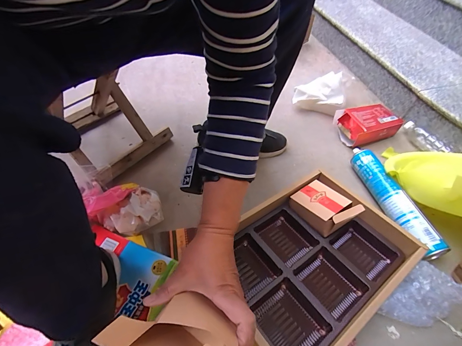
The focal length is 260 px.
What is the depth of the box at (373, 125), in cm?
82.4
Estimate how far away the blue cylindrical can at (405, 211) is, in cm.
65.5
